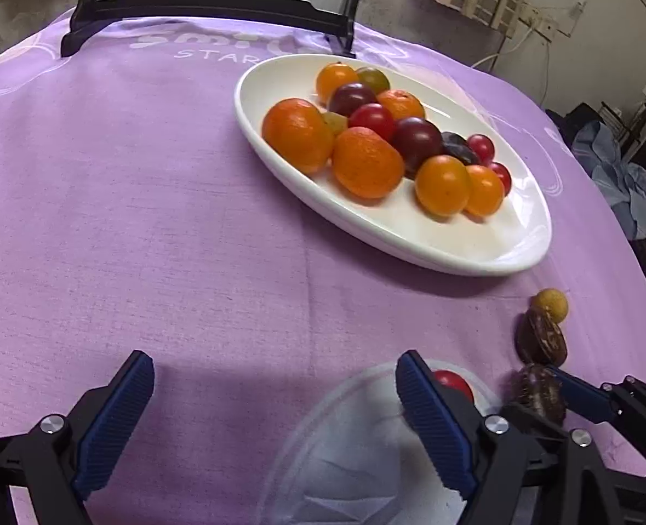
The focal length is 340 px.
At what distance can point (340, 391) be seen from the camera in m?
0.14

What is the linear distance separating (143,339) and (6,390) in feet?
0.23

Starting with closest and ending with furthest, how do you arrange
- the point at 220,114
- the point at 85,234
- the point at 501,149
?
the point at 85,234 < the point at 220,114 < the point at 501,149

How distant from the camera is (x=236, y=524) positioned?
0.09 m

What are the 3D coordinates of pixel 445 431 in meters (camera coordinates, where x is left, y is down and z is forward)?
(-0.034, 0.045, 0.079)

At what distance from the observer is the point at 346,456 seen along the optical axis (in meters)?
0.12

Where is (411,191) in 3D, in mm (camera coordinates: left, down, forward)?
(-62, -48, 223)

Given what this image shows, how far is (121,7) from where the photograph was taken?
0.28m

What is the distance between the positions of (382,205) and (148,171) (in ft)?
0.47

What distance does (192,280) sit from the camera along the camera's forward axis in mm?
145

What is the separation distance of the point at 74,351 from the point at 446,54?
1.23 m

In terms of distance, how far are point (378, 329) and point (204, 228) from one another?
101 millimetres

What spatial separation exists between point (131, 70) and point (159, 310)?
246 mm

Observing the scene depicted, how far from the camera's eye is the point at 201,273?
0.15m

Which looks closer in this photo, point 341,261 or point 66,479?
point 66,479

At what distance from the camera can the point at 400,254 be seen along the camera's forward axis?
15.8 centimetres

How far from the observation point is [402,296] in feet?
0.58

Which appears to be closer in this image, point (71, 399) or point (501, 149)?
point (71, 399)

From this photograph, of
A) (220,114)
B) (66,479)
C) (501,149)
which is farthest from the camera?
(501,149)

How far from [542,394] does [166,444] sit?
0.17 m

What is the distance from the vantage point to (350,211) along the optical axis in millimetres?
147

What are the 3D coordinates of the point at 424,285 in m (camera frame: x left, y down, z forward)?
(-0.058, 0.013, 0.185)
